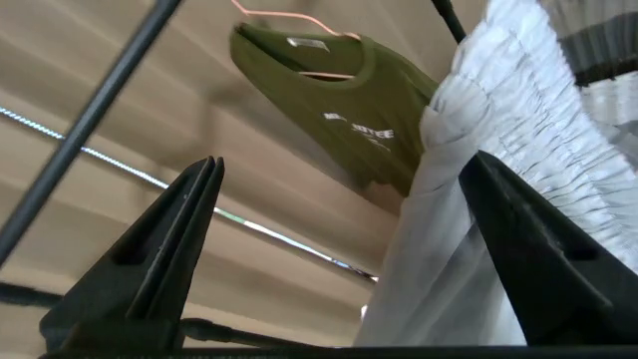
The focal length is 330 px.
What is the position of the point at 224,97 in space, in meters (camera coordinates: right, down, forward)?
(-0.193, -0.180, 0.706)

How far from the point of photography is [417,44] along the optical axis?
94.7cm

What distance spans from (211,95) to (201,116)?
49 millimetres

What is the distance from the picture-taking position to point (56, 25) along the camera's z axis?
1.634 feet

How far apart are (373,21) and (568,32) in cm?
53.3

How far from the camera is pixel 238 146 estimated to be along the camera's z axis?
74.6 centimetres

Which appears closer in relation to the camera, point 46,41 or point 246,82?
point 46,41

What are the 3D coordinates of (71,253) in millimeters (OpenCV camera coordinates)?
(-455, 138, 609)

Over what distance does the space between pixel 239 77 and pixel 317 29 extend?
216 mm

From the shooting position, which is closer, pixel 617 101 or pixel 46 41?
pixel 46 41

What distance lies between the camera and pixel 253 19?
26.60 inches

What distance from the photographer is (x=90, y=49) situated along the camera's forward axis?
53.4 cm

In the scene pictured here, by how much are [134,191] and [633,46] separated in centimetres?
122.4

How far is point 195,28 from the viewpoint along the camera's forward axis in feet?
2.039

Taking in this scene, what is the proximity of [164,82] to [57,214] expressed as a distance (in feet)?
1.010

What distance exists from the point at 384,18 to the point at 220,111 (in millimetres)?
499

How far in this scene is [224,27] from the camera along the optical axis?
65.3 cm

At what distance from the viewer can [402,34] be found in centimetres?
90.4

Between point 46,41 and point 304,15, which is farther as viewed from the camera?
point 304,15

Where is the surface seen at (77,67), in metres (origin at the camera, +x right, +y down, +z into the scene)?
(-0.384, -0.184, 0.528)

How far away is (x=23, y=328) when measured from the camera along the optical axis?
61.8 cm
